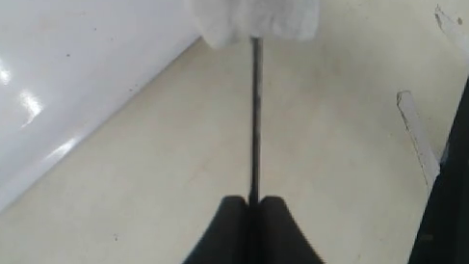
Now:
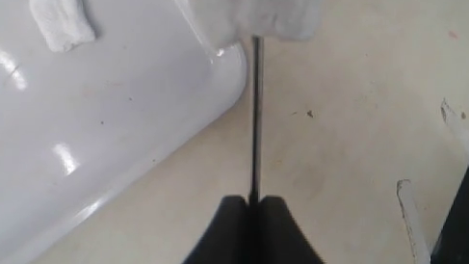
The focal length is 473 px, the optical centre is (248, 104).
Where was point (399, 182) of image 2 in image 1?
[398, 94]
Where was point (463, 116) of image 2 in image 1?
[460, 21]
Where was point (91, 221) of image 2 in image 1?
[71, 159]
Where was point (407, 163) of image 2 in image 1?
[406, 74]
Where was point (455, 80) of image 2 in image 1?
out of view
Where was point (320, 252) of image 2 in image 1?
[323, 171]
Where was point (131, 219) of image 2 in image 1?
[116, 154]
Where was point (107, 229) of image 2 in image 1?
[91, 167]
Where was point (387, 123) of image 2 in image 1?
[380, 35]
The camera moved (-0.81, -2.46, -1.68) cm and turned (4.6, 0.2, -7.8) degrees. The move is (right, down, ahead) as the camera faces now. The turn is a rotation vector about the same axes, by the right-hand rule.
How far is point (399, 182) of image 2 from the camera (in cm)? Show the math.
Same point in image 1: (398, 94)
Lens distortion: small
With the camera's turn undone = (398, 94) rotated by (-4.6, -0.2, 7.8) degrees = (394, 152)
Disparity in y = 152 - 182 = -30 px
Pixels from centre = 152 - 104 = 48 px
Depth = (focal length × move down - pixels from centre × move ahead) / disparity = (473 × (-2.46) - 48 × (-1.68)) / (-30) = (-1163.58 - (-80.64)) / (-30) = -1082.94 / (-30) = 36.1 cm
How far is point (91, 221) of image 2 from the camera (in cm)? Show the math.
Same point in image 1: (71, 159)
Lens distortion: small
With the camera's turn undone = (71, 159) rotated by (-4.6, -0.2, 7.8) degrees = (59, 173)
Disparity in y = 173 - 221 = -48 px
Pixels from centre = 173 - 104 = 69 px
Depth = (focal length × move down - pixels from centre × move ahead) / disparity = (473 × (-2.46) - 69 × (-1.68)) / (-48) = (-1163.58 - (-115.92)) / (-48) = -1047.66 / (-48) = 21.8 cm
